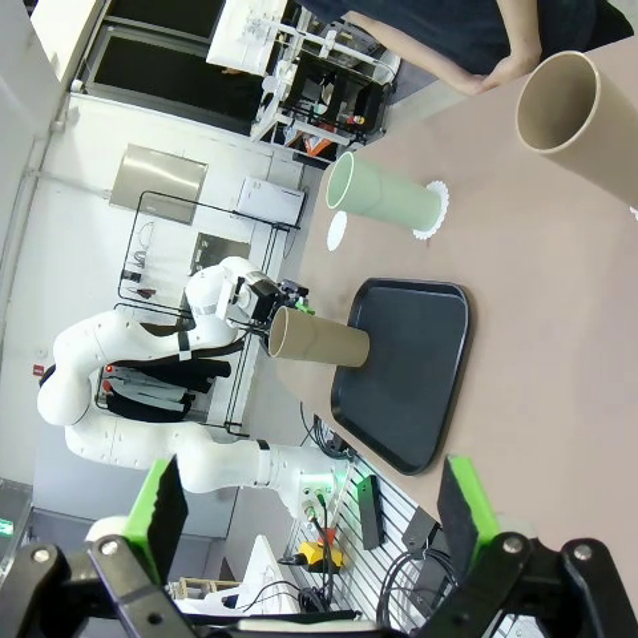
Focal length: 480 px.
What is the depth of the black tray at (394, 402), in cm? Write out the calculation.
Actual size ≈ 26.4 cm
Edge pixels: (379, 453), (421, 281)
Apparent size = √((421 − 379)² + (453 − 281)²) = 177 px
Distance = focal length × actual size / apparent size = 480 × 26.4 / 177 = 71.6 cm
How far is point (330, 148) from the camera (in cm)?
367.6
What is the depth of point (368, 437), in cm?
74.1
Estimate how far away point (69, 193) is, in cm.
415.7
